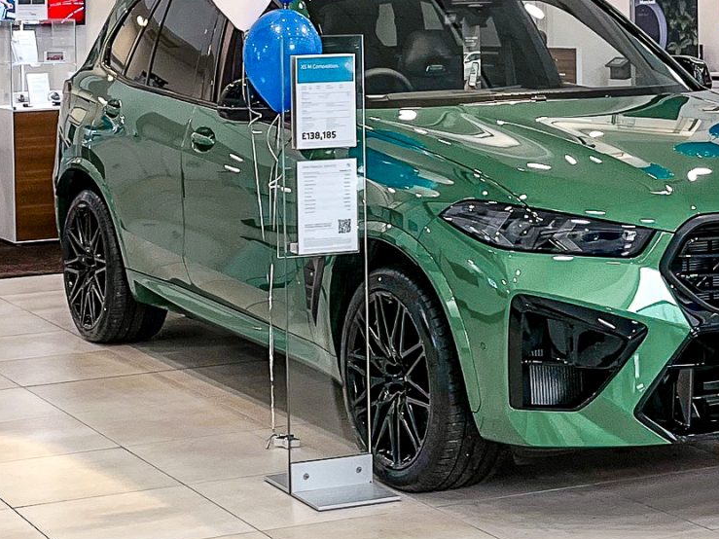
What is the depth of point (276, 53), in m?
5.527
